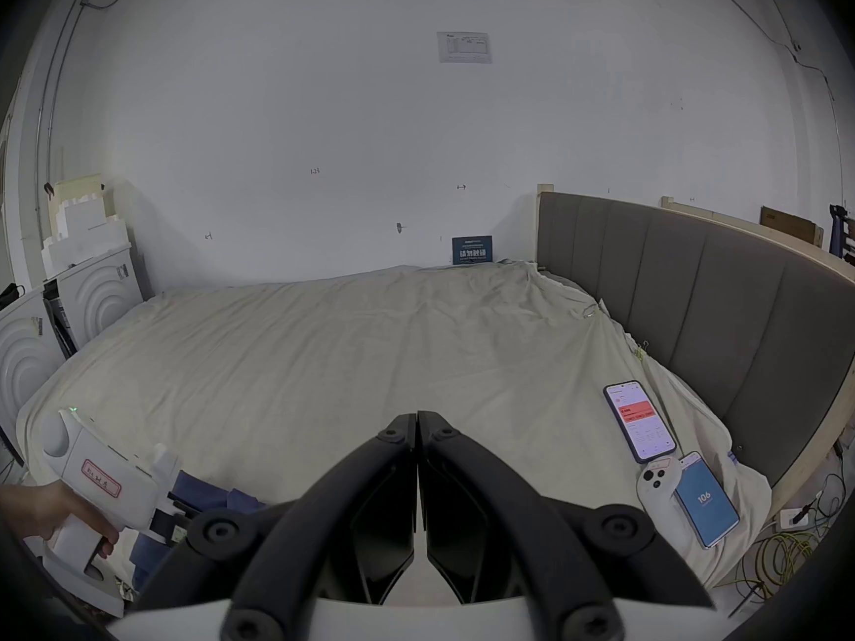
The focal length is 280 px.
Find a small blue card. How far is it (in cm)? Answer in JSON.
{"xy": [468, 249], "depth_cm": 120.7}
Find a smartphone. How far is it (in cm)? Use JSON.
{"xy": [646, 433], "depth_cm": 30.4}
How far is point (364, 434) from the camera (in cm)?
39.9
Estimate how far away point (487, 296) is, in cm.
81.2
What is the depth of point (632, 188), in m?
1.09
